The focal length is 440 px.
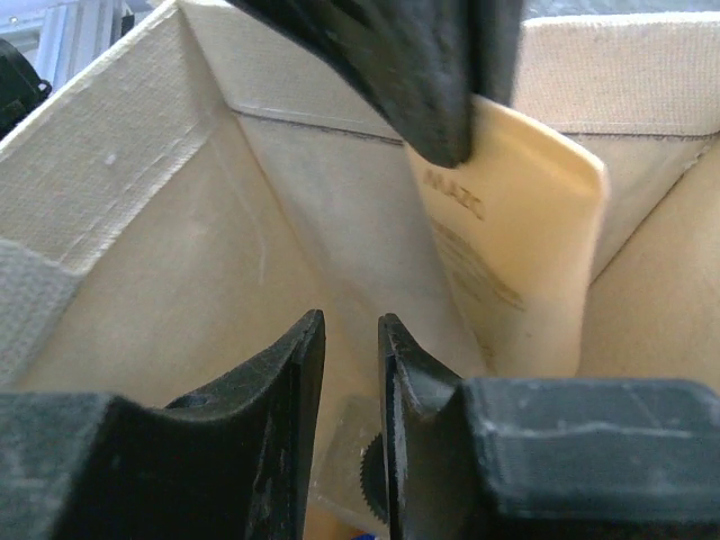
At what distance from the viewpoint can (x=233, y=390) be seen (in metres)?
0.078

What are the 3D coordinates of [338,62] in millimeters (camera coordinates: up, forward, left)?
(33, 72, 5)

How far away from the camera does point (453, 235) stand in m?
0.094

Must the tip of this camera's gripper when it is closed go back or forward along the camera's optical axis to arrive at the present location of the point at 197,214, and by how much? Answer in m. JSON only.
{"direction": "back", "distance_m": 0.027}

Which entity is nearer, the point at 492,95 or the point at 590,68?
the point at 492,95

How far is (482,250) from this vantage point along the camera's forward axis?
8.7 cm

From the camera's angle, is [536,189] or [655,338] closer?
[536,189]

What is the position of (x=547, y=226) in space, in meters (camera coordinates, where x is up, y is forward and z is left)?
(0.006, 0.067, -0.027)

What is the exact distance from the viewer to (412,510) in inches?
2.80

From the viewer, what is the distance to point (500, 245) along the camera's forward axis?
0.266 ft

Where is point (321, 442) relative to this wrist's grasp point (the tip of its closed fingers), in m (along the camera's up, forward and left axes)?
(-0.054, 0.029, 0.016)

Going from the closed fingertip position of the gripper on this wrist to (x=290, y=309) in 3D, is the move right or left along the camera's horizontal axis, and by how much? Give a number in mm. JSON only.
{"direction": "left", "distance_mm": 27}

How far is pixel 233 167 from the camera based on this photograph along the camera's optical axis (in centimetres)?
12.6

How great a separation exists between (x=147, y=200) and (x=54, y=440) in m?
0.091

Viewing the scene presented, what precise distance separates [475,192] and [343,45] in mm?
32

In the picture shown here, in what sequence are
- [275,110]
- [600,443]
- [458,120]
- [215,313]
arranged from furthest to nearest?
[215,313]
[275,110]
[458,120]
[600,443]

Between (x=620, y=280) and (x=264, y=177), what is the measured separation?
10.5 cm

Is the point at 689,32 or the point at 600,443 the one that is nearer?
the point at 600,443

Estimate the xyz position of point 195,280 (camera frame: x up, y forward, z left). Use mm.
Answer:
(-4, 129, 51)

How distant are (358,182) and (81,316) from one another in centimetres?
7.5

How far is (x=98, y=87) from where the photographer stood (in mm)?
94

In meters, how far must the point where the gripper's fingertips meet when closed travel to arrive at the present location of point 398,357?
0.050

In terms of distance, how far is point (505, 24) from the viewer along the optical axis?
5.4 cm

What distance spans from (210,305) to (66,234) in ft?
0.159

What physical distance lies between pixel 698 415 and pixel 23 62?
19.34 inches

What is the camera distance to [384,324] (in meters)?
0.129

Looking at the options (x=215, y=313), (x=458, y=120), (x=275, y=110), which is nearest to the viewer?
(x=458, y=120)
